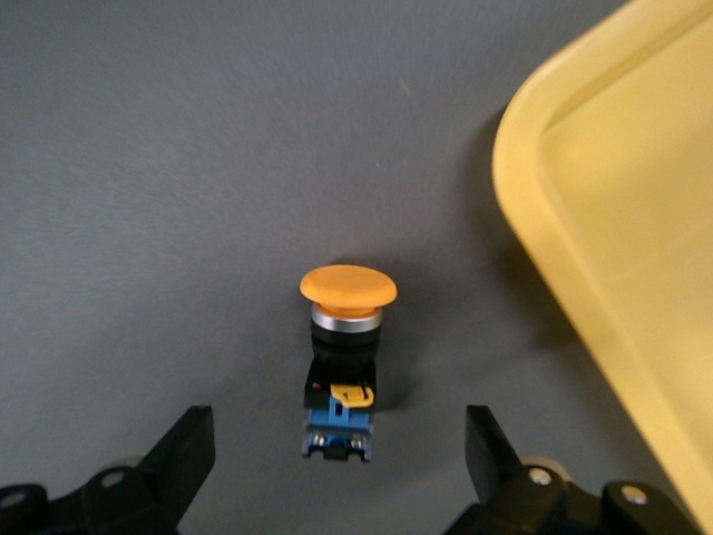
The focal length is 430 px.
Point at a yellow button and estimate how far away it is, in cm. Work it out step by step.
Position in the image: (348, 290)
Endpoints: (301, 291), (396, 291)
Size in pixels = 396 - 301 = 95 px
True size ≈ 3.7 cm
Distance from the camera = focal length · true size / size in pixels = 430 · 3.7 / 95 = 16.7 cm
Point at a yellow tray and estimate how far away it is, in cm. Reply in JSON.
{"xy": [603, 161], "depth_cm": 17.4}
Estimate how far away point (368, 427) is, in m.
0.178
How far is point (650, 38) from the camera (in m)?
0.137
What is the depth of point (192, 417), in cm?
13.8
